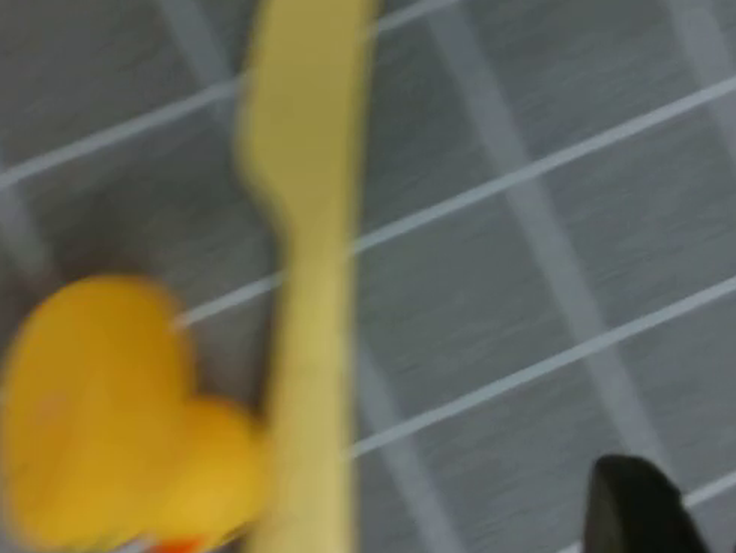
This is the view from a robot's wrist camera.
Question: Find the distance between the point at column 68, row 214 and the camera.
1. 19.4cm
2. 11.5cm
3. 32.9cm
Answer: 1

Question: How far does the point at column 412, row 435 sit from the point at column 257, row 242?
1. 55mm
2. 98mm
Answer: 1

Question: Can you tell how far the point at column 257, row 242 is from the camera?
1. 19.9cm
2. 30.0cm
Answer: 1

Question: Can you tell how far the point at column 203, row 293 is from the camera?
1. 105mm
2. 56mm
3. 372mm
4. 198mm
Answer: 4

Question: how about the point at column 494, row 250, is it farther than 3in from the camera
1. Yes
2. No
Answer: 1

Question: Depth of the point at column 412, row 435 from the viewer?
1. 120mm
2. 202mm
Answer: 2

